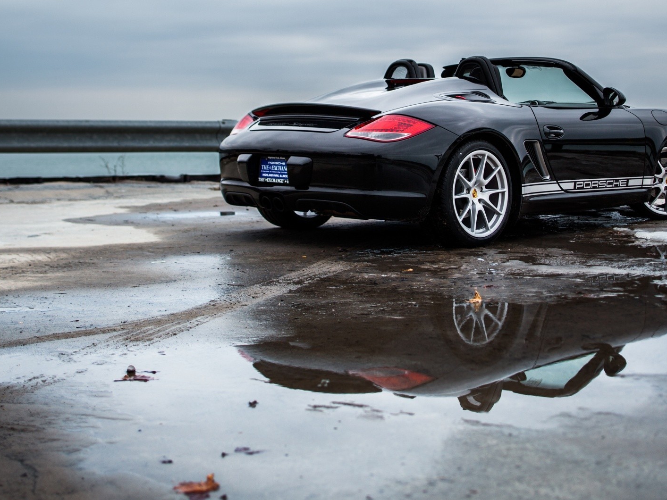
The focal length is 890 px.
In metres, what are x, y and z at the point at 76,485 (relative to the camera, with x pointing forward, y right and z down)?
(2.18, -0.62, 0.57)

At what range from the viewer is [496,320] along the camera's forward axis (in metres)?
3.75

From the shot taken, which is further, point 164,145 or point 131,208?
point 164,145

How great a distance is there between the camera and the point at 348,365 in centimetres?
309

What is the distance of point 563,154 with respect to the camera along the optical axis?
6564 millimetres

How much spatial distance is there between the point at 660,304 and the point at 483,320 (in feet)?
2.90

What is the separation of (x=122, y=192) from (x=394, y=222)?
4.52 meters

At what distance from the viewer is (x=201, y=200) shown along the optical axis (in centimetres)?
1010

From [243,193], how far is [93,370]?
11.2ft

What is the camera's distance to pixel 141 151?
1235 cm

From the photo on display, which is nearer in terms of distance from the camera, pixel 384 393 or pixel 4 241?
pixel 384 393

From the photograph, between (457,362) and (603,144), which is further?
(603,144)

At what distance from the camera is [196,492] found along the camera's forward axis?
2109 millimetres

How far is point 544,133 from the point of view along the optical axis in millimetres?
6451

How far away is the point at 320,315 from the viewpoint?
13.0 ft

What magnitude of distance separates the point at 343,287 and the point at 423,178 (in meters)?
1.41

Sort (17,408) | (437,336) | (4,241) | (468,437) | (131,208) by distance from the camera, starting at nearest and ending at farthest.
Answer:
(468,437) < (17,408) < (437,336) < (4,241) < (131,208)

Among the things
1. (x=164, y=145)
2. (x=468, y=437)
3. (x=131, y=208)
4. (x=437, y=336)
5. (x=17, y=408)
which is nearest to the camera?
(x=468, y=437)

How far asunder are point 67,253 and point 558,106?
3742mm

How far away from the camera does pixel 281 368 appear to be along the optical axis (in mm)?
3098

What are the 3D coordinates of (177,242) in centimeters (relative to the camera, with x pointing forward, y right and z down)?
(664, -115, -6)

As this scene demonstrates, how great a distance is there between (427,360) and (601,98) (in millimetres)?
4553

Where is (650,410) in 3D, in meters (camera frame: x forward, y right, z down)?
(2.53, 0.91, 0.46)
